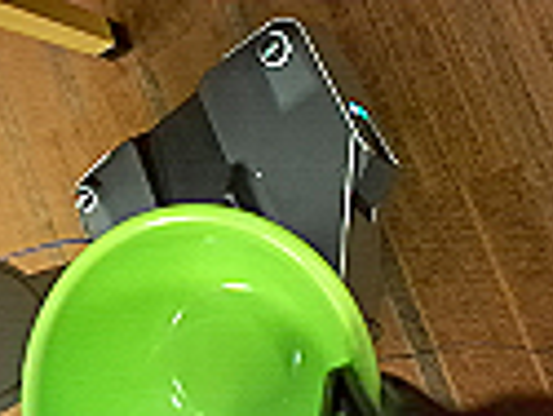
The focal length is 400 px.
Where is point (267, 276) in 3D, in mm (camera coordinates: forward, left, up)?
(174, 4, -30)

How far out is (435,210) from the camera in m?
0.838

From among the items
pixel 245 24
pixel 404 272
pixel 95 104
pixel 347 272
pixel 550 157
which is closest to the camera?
pixel 347 272

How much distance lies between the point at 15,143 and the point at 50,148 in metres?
0.176

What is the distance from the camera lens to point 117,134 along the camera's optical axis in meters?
1.207

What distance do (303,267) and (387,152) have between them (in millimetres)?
538

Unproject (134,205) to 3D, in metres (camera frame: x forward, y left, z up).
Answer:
(0.830, 0.286, 0.004)

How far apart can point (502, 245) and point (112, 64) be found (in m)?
1.121

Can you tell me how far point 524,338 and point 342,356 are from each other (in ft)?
2.719

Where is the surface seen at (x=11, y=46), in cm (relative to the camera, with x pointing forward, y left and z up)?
(135.7, 86.5, 53.0)

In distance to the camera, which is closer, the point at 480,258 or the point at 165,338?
the point at 165,338

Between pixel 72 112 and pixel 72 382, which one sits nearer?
pixel 72 382

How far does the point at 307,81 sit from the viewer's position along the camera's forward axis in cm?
62.9

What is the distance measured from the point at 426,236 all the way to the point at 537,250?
21.1 cm

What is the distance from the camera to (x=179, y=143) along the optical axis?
0.800 metres

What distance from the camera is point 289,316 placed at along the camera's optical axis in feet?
0.570

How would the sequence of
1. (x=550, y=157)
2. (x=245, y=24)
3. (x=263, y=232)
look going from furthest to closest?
1. (x=245, y=24)
2. (x=550, y=157)
3. (x=263, y=232)

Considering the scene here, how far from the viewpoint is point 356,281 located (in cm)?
67.4

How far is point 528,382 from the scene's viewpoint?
0.799 metres

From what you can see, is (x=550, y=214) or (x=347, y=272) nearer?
(x=347, y=272)

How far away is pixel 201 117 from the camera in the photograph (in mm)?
784

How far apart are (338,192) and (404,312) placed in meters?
0.427

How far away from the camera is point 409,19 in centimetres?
81.5
